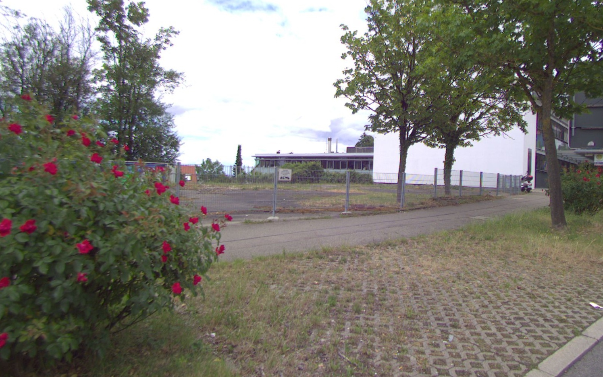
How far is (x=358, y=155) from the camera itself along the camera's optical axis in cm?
5738

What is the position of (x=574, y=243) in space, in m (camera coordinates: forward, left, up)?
(6.87, -4.84, -0.94)

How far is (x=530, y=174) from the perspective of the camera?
24.6 meters

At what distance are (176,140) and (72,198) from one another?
32.4 metres

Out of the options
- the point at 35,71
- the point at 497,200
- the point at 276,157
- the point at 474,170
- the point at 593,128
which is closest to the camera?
the point at 593,128

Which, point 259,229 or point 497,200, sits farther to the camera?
point 497,200

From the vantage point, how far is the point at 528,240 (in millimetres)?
7662

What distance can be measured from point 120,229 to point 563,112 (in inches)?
415

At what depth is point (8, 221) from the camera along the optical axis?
1.94 meters

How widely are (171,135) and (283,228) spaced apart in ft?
89.1

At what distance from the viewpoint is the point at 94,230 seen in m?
8.57

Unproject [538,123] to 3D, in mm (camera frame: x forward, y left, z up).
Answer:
(29840, -18451, 4837)

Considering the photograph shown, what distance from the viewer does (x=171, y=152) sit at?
109ft

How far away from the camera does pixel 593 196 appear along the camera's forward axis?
11.1 m

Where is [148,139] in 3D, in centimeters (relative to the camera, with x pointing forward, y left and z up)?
(3186, 1190, 370)

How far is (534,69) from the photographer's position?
9693mm

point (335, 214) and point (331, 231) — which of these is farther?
point (335, 214)

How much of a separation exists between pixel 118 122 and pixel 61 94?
5045mm

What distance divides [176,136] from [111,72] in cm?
687

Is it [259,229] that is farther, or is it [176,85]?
[176,85]

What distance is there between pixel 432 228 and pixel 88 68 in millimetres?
25734

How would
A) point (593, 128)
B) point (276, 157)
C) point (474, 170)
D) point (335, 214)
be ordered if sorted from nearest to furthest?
point (335, 214) → point (593, 128) → point (474, 170) → point (276, 157)

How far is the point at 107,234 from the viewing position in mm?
7736
